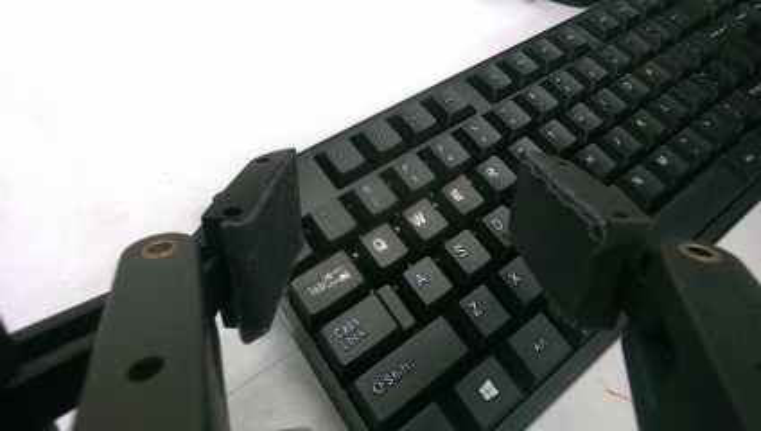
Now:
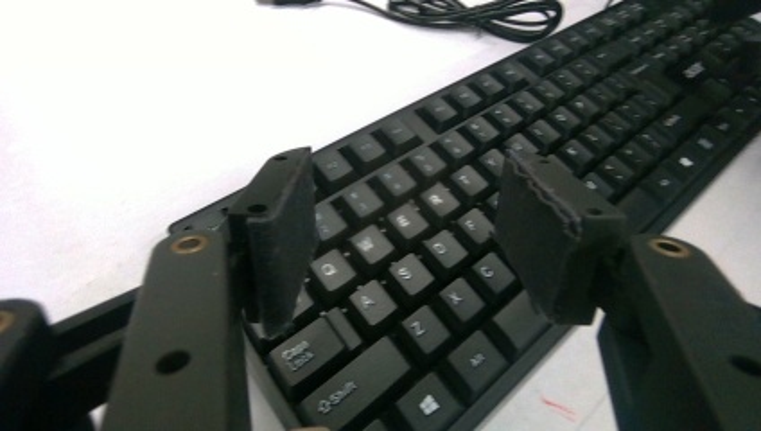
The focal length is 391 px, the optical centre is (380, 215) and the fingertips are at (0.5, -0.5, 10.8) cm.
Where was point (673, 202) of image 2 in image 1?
[757, 181]
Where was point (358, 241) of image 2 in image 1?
[409, 216]
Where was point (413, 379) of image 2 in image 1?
[472, 363]
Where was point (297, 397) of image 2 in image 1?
[349, 377]
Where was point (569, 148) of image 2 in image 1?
[638, 119]
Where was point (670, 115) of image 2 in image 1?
[756, 82]
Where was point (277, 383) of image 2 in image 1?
[327, 362]
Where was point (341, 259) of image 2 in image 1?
[393, 234]
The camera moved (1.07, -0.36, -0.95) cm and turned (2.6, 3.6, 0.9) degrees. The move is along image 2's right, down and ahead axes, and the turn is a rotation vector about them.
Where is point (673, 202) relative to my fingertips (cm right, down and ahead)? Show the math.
In image 1: (757, 181)
Lens distortion: small
With the camera's turn undone = (757, 181) rotated by (-2.6, -3.6, -0.9) degrees = (711, 195)
Parallax in x = 711 - 673 = 38 px
Pixels from centre = 711 - 380 = 331 px
Depth = (focal length × move right - pixels from centre × move ahead) / parallax = (391 × 1.07 - 331 × (-0.95)) / 38 = (418.37 - (-314.45)) / 38 = 732.82 / 38 = 19.3 cm
Right of the camera = (x - centre x) × depth / focal length = (673 - 380) × 19.3 / 391 = 14.5 cm
Down from the camera = (y - centre y) × depth / focal length = (202 - 215) × 19.3 / 391 = -0.6 cm
From the fingertips = (right, down, depth) - fingertips = (14.5, -0.6, 19.3) - (0.5, -0.5, 10.8) = (14.0, -0.1, 8.5) cm
Between the fingers? no
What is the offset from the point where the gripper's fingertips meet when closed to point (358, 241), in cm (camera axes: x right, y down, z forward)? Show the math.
In image 1: (409, 216)
Lens distortion: small
With the camera's turn undone = (409, 216) rotated by (-2.6, -3.6, -0.9) degrees = (385, 233)
Parallax in x = 385 - 358 = 27 px
Pixels from centre = 385 - 380 = 5 px
Depth = (focal length × move right - pixels from centre × move ahead) / parallax = (391 × 1.07 - 5 × (-0.95)) / 27 = (418.37 - (-4.75)) / 27 = 423.12 / 27 = 15.7 cm
Right of the camera = (x - centre x) × depth / focal length = (358 - 380) × 15.7 / 391 = -0.9 cm
Down from the camera = (y - centre y) × depth / focal length = (241 - 215) × 15.7 / 391 = 1.0 cm
From the fingertips = (right, down, depth) - fingertips = (-0.9, 1.0, 15.7) - (0.5, -0.5, 10.8) = (-1.4, 1.5, 4.9) cm
Between the fingers? no
